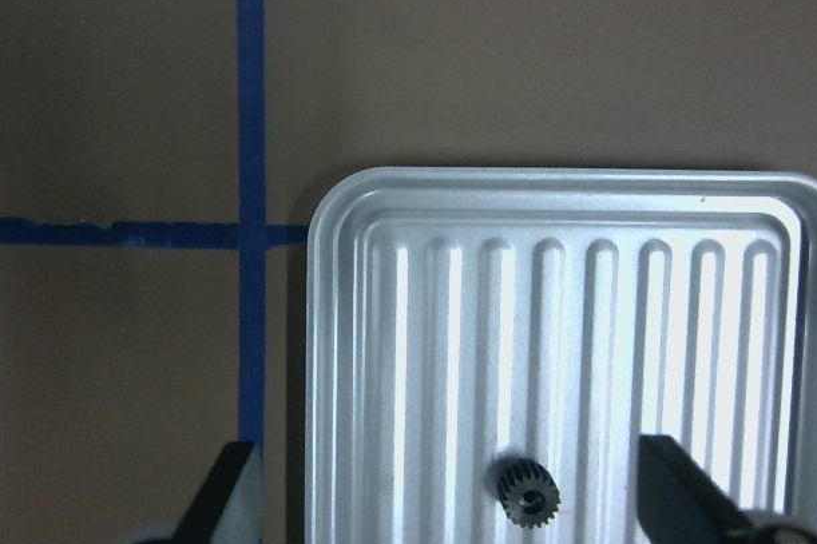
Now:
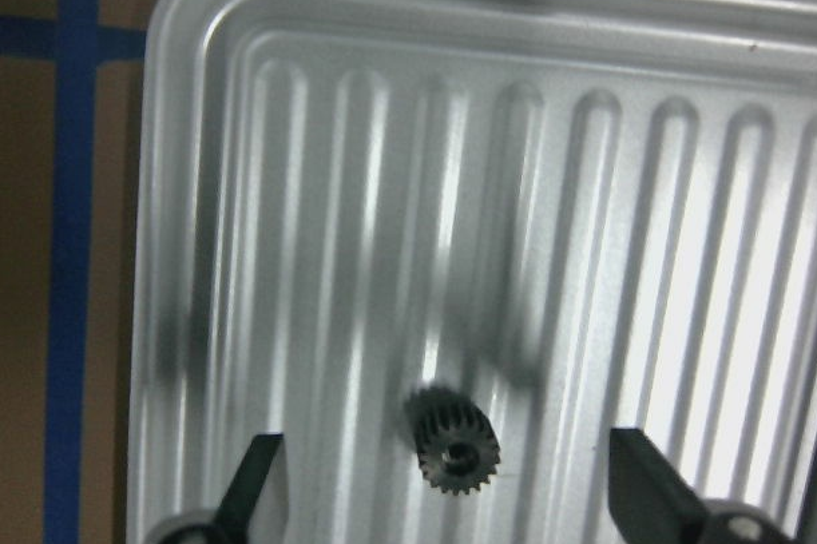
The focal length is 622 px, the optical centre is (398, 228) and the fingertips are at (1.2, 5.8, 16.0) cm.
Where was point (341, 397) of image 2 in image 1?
[443, 464]
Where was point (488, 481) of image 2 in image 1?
[553, 517]
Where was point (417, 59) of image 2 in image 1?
[478, 229]
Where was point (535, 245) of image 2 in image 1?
[569, 346]
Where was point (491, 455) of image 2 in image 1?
[553, 497]
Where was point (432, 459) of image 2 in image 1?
[512, 503]
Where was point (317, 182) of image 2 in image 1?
[417, 315]
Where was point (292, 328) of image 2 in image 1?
[405, 417]
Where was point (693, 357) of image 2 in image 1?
[688, 416]
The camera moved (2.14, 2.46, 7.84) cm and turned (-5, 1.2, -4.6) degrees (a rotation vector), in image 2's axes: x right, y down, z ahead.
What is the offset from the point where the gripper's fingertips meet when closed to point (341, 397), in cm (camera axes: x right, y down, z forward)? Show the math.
Same point in image 1: (443, 464)
Lens distortion: small
With the camera's turn undone = (443, 464) rotated by (5, -1.2, 4.6) degrees = (412, 406)
Shift in x = 412 - 341 = 71 px
Pixels from centre = 412 - 398 = 14 px
Depth = (focal length × move right - pixels from centre × move ahead) / shift = (622 × 2.14 - 14 × 7.84) / 71 = (1331.08 - 109.76) / 71 = 1221.32 / 71 = 17.2 cm
Right of the camera = (x - centre x) × depth / focal length = (341 - 398) × 17.2 / 622 = -1.6 cm
Down from the camera = (y - centre y) × depth / focal length = (397 - 228) × 17.2 / 622 = 4.7 cm
Offset = (right, down, depth) - fingertips = (-1.6, 4.7, 17.2) - (1.2, 5.8, 16.0) = (-2.8, -1.1, 1.2) cm
Between the fingers? maybe
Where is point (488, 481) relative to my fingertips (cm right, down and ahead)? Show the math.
Same point in image 1: (553, 517)
Lens distortion: small
With the camera's turn undone = (553, 517) rotated by (5, -1.2, 4.6) degrees = (513, 463)
Shift in x = 513 - 488 = 25 px
Pixels from centre = 513 - 398 = 115 px
Depth = (focal length × move right - pixels from centre × move ahead) / shift = (622 × 2.14 - 115 × 7.84) / 25 = (1331.08 - 901.6) / 25 = 429.48 / 25 = 17.2 cm
Right of the camera = (x - centre x) × depth / focal length = (488 - 398) × 17.2 / 622 = 2.5 cm
Down from the camera = (y - centre y) × depth / focal length = (481 - 228) × 17.2 / 622 = 7.0 cm
Offset = (right, down, depth) - fingertips = (2.5, 7.0, 17.2) - (1.2, 5.8, 16.0) = (1.3, 1.2, 1.2) cm
Between the fingers? maybe
